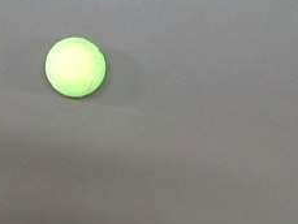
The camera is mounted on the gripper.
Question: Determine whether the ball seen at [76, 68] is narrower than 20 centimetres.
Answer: yes

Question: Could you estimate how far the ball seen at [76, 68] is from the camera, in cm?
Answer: 54.7

